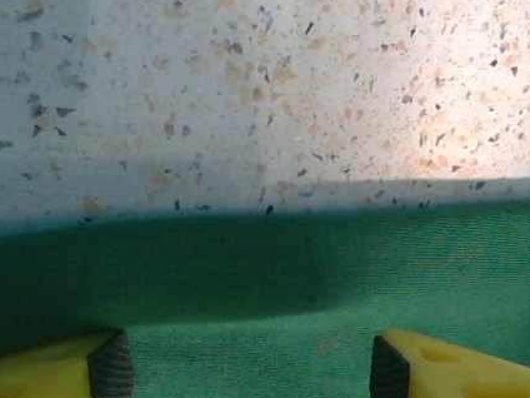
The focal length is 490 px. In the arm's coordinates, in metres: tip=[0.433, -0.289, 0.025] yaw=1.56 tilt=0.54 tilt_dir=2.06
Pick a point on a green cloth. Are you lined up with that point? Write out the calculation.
Green cloth: at (253, 316)
Going straight down, the gripper lands at: (222, 329)
Error right in the image ≈ 0.008 m
Error up in the image ≈ 0.002 m
Image right, in the arm's axes = (cos(yaw), sin(yaw)) = (cos(1.56), sin(1.56)) = (0.011, 1.000)
Image up, in the arm's axes = (-sin(yaw), cos(yaw)) = (-1.000, 0.011)
Move = error right * image right + error up * image up = 0.008 * (0.011, 1.000) + 0.002 * (-1.000, 0.011) = (-0.002, 0.008) m
Target = tip + move = (0.433, -0.289) + (-0.002, 0.008) = (0.431, -0.281) m
Length of the move = sqrt((-0.002)^2 + 0.008^2) = 0.008 m
Lined up (within 0.02 m)? 0.008 < 0.02, so yes
